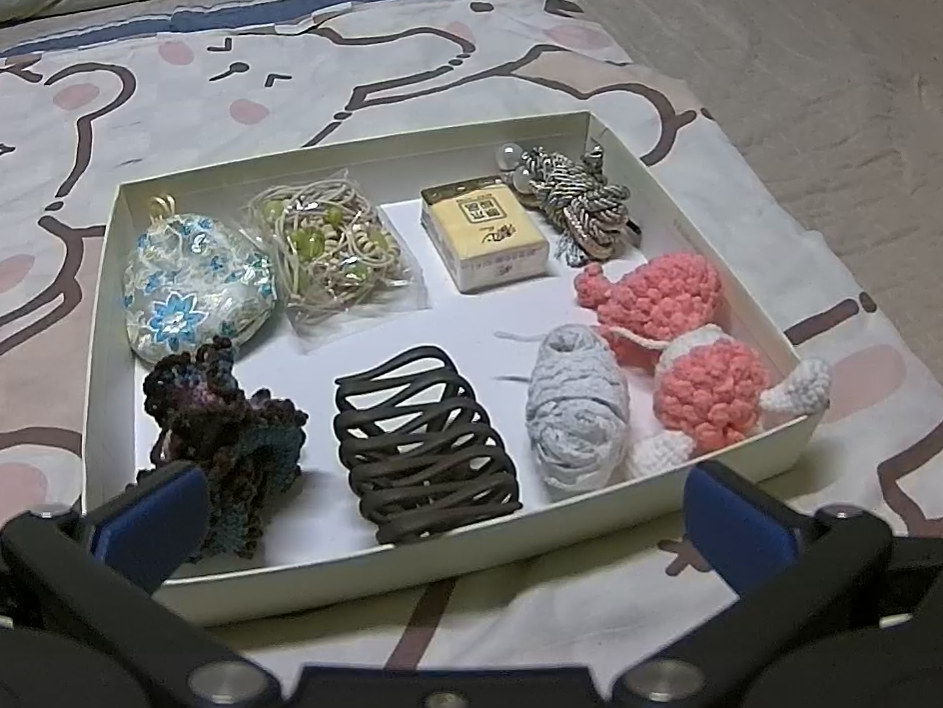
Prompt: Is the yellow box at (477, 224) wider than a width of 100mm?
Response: No

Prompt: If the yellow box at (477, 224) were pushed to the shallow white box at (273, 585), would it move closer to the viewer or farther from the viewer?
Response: closer

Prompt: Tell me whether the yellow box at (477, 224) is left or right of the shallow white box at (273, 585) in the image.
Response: right

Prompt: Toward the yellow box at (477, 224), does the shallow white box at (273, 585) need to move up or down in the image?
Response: up

